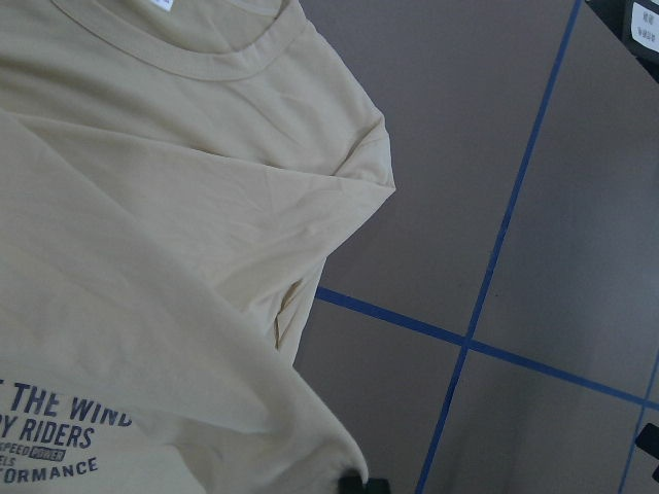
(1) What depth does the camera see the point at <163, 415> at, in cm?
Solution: 20.4
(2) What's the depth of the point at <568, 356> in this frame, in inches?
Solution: 22.9
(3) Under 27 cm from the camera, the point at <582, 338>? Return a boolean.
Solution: false
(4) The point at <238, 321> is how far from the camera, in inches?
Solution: 7.7
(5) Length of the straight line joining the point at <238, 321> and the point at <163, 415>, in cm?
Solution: 5.4
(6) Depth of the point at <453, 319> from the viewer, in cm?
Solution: 47.3
